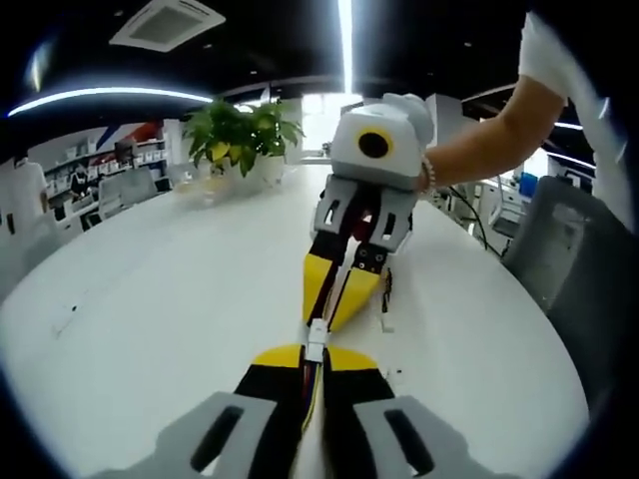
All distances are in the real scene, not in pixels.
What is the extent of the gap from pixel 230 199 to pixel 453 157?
0.576 meters

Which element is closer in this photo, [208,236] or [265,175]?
[208,236]

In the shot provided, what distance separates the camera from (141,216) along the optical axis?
510 millimetres

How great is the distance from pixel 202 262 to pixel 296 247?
0.129 metres

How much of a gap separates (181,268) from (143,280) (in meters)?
0.059

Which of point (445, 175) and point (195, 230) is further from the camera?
point (195, 230)

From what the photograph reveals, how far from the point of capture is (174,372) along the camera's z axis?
0.105 metres

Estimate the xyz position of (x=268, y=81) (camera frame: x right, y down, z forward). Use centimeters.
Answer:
(-120.0, -408.7, 387.3)

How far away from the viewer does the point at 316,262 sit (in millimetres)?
152

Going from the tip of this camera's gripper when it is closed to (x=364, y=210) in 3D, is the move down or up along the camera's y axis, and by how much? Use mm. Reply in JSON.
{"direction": "up", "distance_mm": 86}

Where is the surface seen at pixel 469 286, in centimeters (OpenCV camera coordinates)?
(17.4, 4.4, 19.2)

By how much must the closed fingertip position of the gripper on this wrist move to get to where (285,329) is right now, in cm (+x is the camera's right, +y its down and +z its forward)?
(-2.2, 1.3, 3.1)

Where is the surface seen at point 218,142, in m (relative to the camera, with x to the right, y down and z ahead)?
(-0.262, -0.280, 0.464)

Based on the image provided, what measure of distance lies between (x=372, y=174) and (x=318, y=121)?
220.71 inches

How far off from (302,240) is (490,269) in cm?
28.1

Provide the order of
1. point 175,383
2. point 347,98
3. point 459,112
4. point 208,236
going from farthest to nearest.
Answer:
1. point 347,98
2. point 459,112
3. point 208,236
4. point 175,383

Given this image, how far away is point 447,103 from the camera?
10.767 feet

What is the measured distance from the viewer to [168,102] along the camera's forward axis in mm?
3368

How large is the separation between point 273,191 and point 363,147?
1.766ft

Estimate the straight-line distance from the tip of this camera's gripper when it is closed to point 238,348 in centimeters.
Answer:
6.1

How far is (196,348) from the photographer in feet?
0.423

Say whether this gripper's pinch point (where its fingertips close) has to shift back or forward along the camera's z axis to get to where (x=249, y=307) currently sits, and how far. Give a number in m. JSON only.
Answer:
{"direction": "forward", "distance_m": 0.053}

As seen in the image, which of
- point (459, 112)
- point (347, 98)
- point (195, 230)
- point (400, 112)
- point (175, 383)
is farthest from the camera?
point (347, 98)

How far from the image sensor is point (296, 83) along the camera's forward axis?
4.050m

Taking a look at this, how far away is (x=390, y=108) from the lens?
14.4 cm

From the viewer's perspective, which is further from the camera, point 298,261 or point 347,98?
point 347,98

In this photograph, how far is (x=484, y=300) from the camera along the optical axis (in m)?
0.167
